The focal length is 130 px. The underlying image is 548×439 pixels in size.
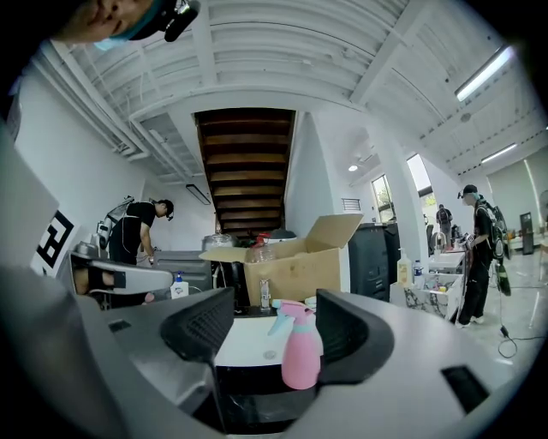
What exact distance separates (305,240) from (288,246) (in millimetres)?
167

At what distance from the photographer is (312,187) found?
1368 mm

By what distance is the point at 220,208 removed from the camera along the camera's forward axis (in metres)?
2.153

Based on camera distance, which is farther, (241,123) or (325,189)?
(241,123)

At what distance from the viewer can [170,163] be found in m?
1.641

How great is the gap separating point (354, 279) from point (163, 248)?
10.556 feet

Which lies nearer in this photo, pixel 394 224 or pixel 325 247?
pixel 325 247

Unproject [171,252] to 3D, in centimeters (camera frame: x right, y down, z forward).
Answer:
(-74.1, 21.3, 77.4)

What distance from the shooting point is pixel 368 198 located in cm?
450.4

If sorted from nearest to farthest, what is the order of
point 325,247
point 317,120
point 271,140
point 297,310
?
point 297,310 < point 325,247 < point 317,120 < point 271,140

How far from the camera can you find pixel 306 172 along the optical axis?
1.480 meters

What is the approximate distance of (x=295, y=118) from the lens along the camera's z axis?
1.329m

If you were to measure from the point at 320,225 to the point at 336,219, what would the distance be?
0.614ft

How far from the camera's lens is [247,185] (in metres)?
2.032

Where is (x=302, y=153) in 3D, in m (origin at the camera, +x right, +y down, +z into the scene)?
(0.364, -0.899, 1.551)

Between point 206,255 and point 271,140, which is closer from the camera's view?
point 206,255

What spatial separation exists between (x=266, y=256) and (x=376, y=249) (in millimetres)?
1058

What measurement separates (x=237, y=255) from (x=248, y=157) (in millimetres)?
1420

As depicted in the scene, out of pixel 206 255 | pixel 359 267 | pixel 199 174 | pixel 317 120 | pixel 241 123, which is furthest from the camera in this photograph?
pixel 199 174

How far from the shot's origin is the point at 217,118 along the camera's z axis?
4.080 feet

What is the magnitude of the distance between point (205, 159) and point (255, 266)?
1629 mm

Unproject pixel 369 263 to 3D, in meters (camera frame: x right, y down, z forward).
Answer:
(0.872, 0.376, 1.008)

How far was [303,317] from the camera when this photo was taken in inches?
8.18
